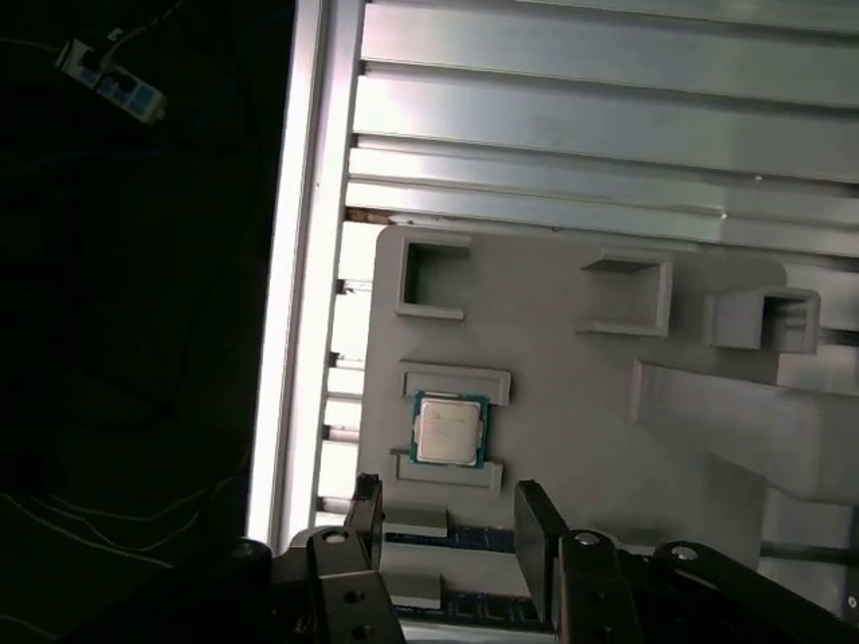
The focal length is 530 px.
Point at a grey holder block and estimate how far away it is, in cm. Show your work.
Pixel: (419, 376)
Edge pixels: (400, 378), (508, 389)
Apparent size = √((508 - 400)² + (389 - 378)²) = 109 px
Real size ≈ 5.5 cm
Distance = focal length × real size / apparent size = 530 × 5.5 / 109 = 26.7 cm
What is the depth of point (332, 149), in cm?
28.9
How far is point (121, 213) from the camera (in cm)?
114.0
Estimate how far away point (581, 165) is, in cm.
28.7
